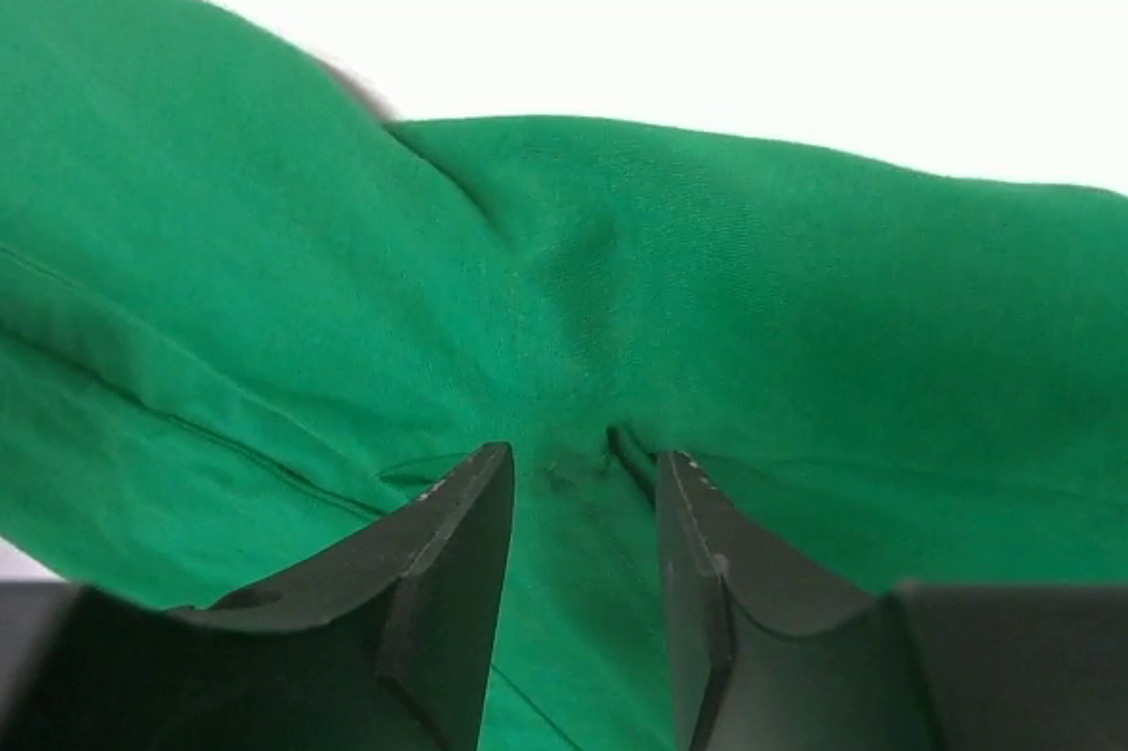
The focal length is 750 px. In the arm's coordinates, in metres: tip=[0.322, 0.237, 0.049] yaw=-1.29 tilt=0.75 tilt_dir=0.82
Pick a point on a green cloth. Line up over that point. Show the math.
Green cloth: at (278, 300)
Where the gripper would land: (638, 431)
Gap right in the picture ~ -0.106 m
Gap up in the picture ~ 0.023 m
Picture right, in the arm's axes = (cos(yaw), sin(yaw)) = (cos(-1.29), sin(-1.29)) = (0.277, -0.961)
Picture up, in the arm's axes = (-sin(yaw), cos(yaw)) = (0.961, 0.277)
Move = gap right * picture right + gap up * picture up = -0.106 * (0.277, -0.961) + 0.023 * (0.961, 0.277) = (-0.007, 0.108) m
New position = tip + move = (0.322, 0.237) + (-0.007, 0.108) = (0.315, 0.345) m
Length of the move = sqrt((-0.007)**2 + 0.108**2) = 0.108 m
Lined up to begin with (within 0.02 m)? 0.108 >= 0.02, so no
